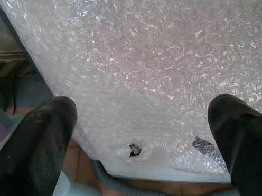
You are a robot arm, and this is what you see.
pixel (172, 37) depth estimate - 16.5 cm.
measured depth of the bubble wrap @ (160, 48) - 17.3 cm.
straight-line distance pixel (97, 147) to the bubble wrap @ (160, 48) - 18.4 cm.
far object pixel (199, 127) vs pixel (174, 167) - Pixel (174, 167).
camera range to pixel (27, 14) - 17.0 cm.
